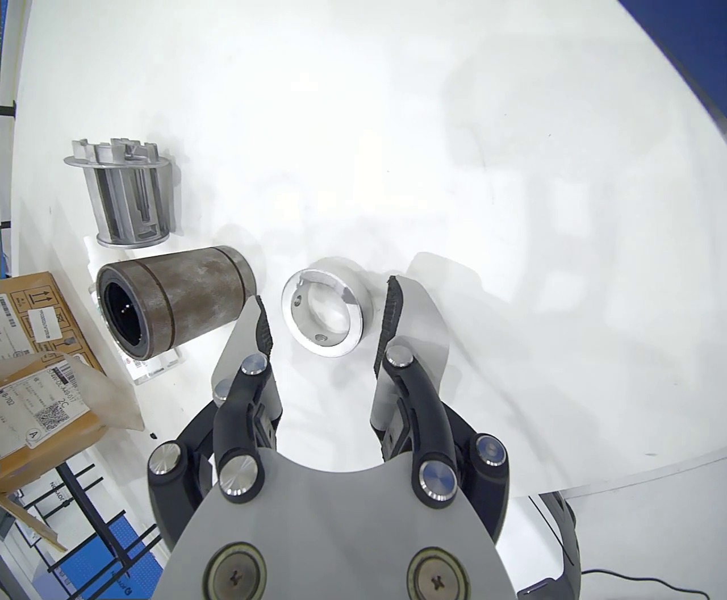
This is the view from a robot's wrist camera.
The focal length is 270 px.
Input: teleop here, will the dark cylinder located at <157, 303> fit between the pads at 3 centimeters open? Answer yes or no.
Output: No
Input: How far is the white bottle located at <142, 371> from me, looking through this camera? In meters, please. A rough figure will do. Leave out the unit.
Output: 0.22
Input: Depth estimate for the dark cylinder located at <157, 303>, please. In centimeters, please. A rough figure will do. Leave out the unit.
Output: 13
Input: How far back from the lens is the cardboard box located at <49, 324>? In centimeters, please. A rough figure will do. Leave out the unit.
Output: 35
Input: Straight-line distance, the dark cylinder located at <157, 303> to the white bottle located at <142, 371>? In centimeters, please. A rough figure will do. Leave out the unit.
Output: 14
